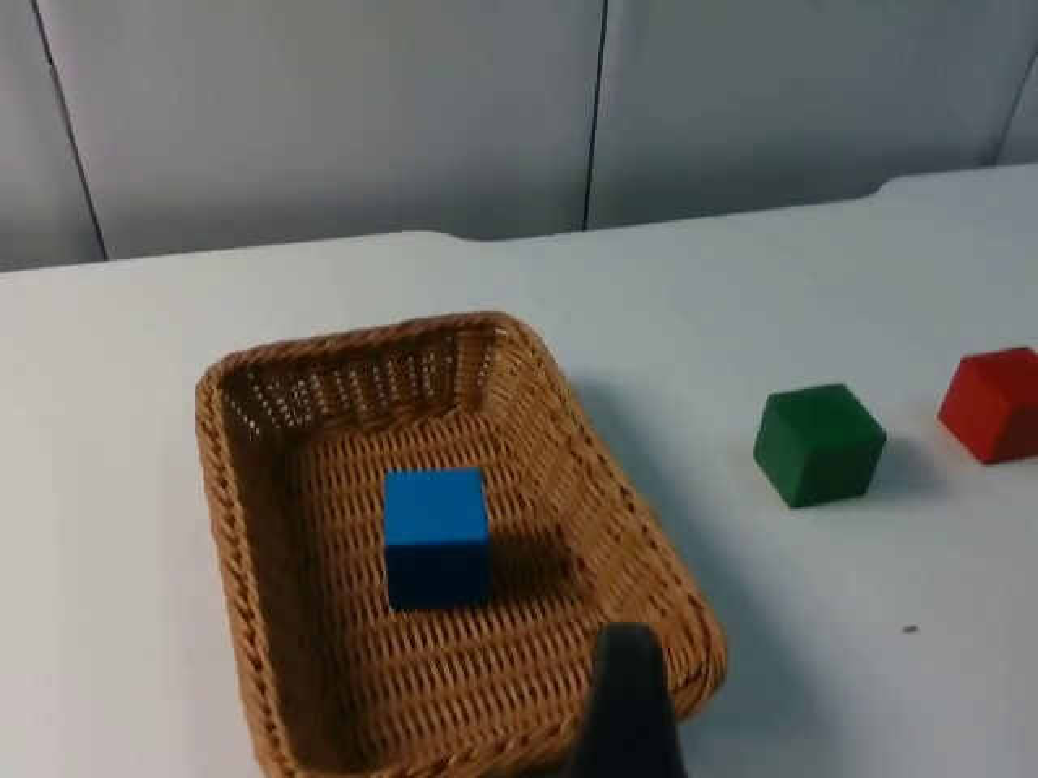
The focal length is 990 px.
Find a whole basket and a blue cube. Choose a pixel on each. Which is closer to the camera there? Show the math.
Whole basket: pixel (560, 440), depth ≈ 54.1 cm
Blue cube: pixel (435, 537), depth ≈ 47.2 cm
Compare the depths: 47.2 < 54.1
Answer: blue cube
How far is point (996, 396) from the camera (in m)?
0.593
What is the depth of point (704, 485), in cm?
59.9
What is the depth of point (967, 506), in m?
0.590
